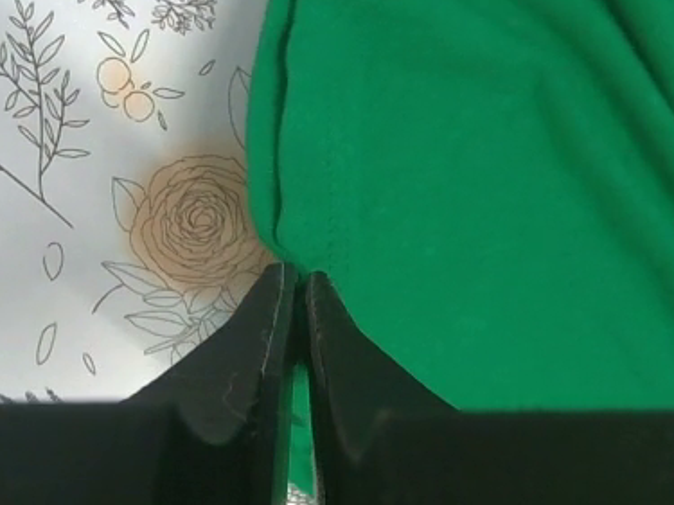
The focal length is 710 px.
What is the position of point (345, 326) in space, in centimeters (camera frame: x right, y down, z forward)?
(0.1, 1.1, 10.9)

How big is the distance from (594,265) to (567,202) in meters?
0.02

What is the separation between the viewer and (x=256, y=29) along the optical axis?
0.19 metres

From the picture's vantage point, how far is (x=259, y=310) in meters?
0.12

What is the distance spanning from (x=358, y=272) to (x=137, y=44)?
9.1 centimetres

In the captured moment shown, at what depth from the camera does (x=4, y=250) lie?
0.19 meters

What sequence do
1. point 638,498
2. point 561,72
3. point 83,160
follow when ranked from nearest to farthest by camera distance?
point 638,498, point 83,160, point 561,72

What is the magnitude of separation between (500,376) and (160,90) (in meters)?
0.14

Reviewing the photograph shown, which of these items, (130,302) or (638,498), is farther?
(130,302)

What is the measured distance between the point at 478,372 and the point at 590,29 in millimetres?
111

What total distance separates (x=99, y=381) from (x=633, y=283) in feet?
0.57

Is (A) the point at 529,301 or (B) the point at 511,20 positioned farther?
(A) the point at 529,301

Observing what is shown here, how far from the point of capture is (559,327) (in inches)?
9.31

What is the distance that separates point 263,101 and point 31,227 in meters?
0.07

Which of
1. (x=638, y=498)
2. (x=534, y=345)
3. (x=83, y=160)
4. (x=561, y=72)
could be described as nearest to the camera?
(x=638, y=498)

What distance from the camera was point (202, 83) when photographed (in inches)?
7.54

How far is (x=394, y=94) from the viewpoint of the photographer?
0.660 feet

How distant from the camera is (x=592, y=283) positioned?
0.23 metres

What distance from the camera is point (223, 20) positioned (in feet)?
0.62

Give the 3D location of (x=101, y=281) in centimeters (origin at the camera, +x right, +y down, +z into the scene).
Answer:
(-6.7, 0.8, 19.9)

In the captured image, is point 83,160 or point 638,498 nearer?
point 638,498

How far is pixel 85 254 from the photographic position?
0.642 ft

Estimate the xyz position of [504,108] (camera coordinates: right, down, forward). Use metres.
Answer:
(0.050, -0.043, 0.211)
